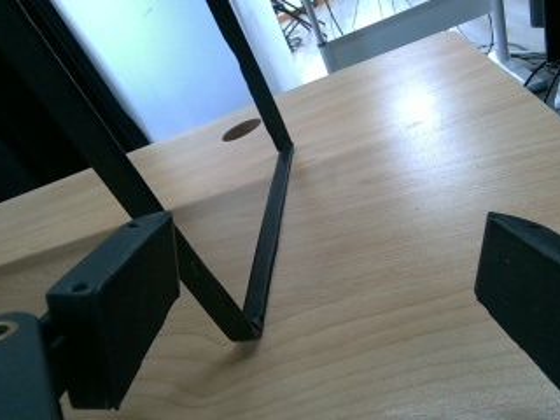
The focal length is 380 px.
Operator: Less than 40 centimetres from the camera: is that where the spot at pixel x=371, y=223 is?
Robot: Yes
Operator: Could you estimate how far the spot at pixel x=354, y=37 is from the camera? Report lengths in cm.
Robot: Approximately 171.3 centimetres.
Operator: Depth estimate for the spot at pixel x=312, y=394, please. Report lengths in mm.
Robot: Approximately 143 millimetres.
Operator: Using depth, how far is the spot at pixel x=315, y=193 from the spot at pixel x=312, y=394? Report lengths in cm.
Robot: roughly 13.9 centimetres
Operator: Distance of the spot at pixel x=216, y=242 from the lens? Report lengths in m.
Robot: 0.260 metres or so.
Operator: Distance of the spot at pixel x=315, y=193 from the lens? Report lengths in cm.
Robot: Maybe 25.6 centimetres.
